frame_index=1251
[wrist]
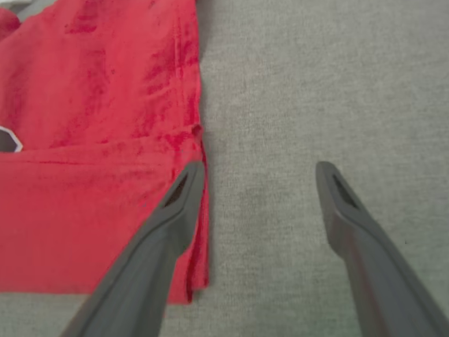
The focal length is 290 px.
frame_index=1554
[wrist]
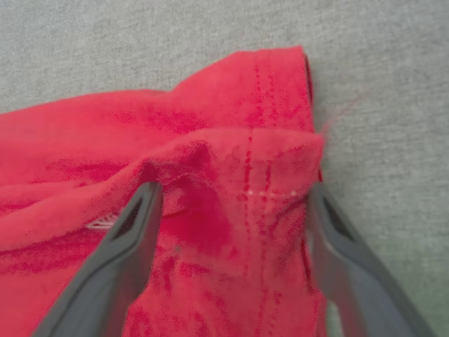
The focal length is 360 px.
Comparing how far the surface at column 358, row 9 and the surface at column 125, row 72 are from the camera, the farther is the surface at column 125, row 72.
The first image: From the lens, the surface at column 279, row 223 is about 0.143 m away.
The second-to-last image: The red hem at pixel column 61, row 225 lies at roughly 0.173 m from the camera.
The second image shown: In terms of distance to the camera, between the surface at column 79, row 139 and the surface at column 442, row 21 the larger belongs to the surface at column 79, row 139.
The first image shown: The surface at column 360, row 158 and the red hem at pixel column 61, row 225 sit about 0.173 m from each other.
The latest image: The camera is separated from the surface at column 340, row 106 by 0.128 m.
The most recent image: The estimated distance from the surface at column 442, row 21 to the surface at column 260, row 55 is 0.066 m.
